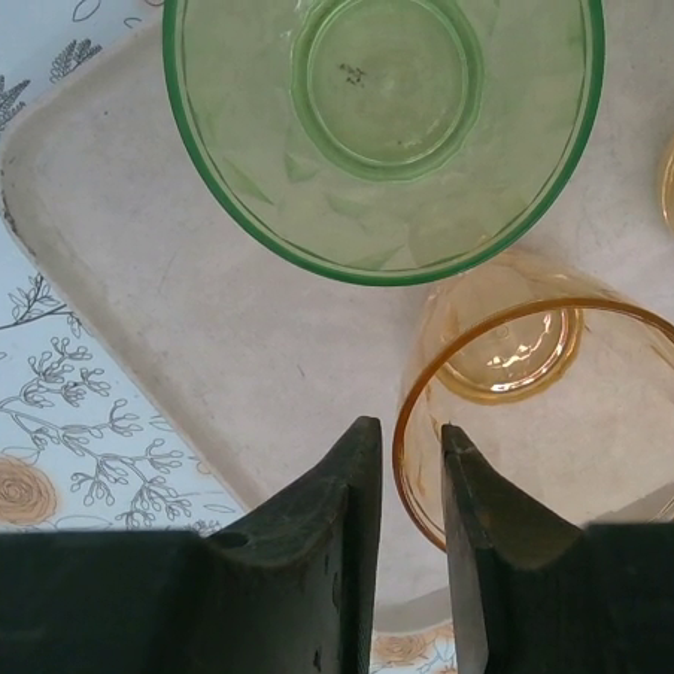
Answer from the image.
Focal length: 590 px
Question: Left or right: where is the tray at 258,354 relative to the jaws?
A. right
B. left
Answer: B. left

Question: how far in front of the tool tip is the tray, along the approach
A. 21.3cm
B. 12.1cm
C. 37.5cm
D. 6.9cm
Answer: D. 6.9cm

Question: How far are the tips of the gripper jaws from the pale amber translucent tumbler at 586,398?
A. 12.1cm
B. 6.9cm
Answer: A. 12.1cm

